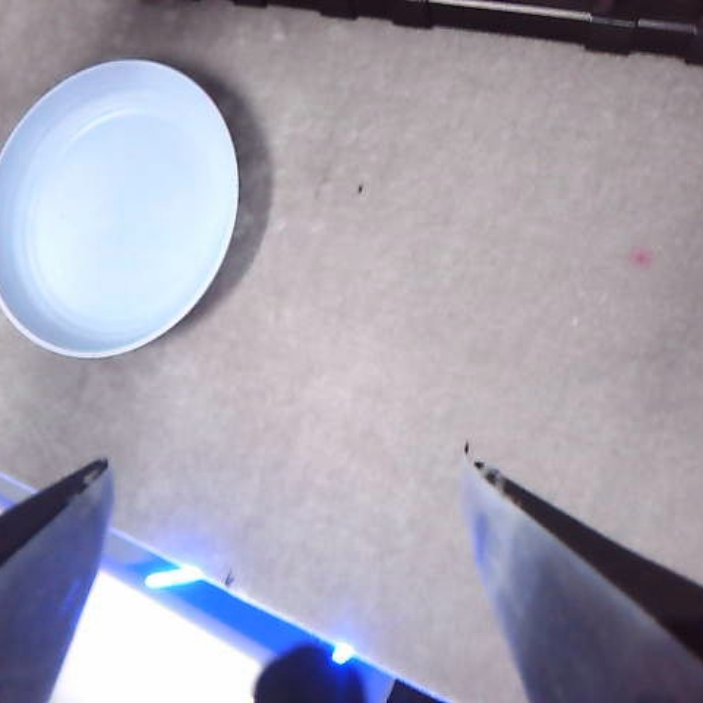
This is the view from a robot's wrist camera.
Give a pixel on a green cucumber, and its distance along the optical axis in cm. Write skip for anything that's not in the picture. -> skip
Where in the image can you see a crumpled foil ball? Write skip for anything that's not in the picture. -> skip
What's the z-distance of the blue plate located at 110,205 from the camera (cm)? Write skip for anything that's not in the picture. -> 45.9
